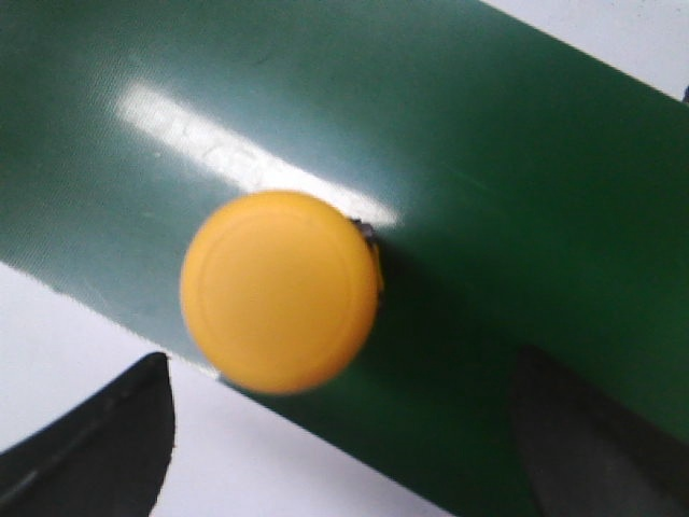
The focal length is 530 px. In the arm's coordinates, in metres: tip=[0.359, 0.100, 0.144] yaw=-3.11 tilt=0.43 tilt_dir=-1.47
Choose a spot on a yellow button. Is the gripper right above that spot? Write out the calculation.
Yellow button: at (281, 269)
Spot straight below the gripper: (358, 355)
Gap right in the picture ≈ -0.011 m
Gap up in the picture ≈ 0.026 m
Picture right, in the arm's axes = (cos(yaw), sin(yaw)) = (cos(-3.11), sin(-3.11)) = (-1.000, -0.032)
Picture up, in the arm's axes = (-sin(yaw), cos(yaw)) = (0.032, -1.000)
Move = gap right · picture right + gap up · picture up = -0.011 · (-1.000, -0.032) + 0.026 · (0.032, -1.000) = (0.012, -0.026) m
New position = tip + move = (0.359, 0.100) + (0.012, -0.026) = (0.371, 0.074) m
Distance to move = √(0.012² + (-0.026)²) = 0.029 m
Lined up (within 0.02 m)? 0.029 ≥ 0.02, so no
